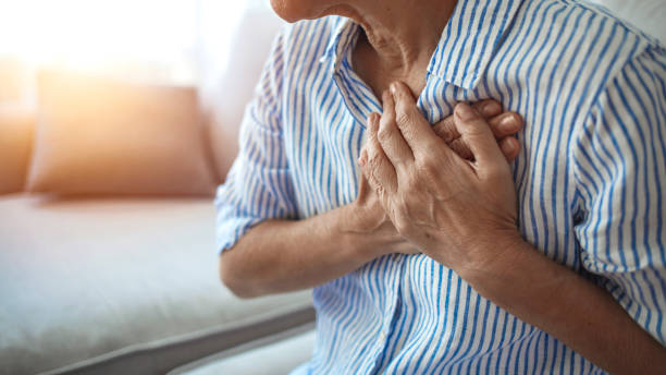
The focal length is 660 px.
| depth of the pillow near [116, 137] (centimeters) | 153 |
